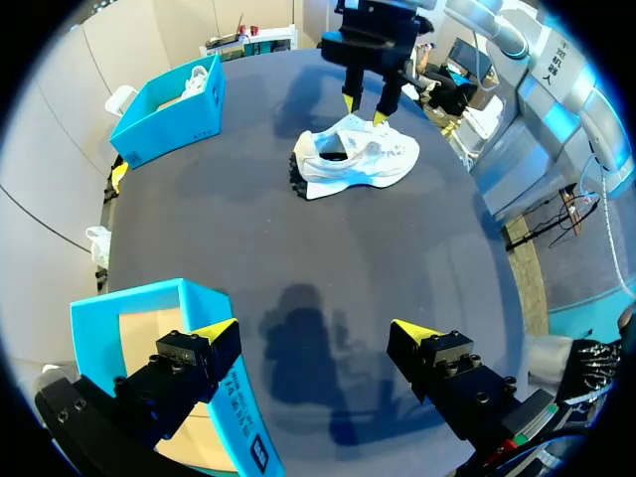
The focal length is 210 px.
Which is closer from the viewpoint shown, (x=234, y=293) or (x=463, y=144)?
(x=234, y=293)

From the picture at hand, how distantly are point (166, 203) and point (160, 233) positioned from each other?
73 mm

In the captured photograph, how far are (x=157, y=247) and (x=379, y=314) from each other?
444mm

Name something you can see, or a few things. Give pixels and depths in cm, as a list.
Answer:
- shoe (359, 159): 33.2 cm

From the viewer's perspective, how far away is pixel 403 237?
1.228ft

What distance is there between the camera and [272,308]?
321mm

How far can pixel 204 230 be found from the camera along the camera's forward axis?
36.1 cm

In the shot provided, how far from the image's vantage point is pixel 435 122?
5.640ft

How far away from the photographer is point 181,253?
1.123 ft

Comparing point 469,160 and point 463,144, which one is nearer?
point 469,160

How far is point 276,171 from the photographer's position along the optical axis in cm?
41.2

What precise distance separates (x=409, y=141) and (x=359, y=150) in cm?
15.9

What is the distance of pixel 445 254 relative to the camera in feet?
1.201

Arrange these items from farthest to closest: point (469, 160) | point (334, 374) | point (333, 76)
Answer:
point (469, 160), point (333, 76), point (334, 374)

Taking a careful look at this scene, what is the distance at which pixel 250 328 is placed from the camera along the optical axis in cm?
30.7

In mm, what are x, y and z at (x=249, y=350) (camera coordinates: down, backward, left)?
(171, -294, 106)

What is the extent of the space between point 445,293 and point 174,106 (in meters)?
0.699

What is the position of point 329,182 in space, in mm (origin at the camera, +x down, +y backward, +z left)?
(-111, -372, -24)
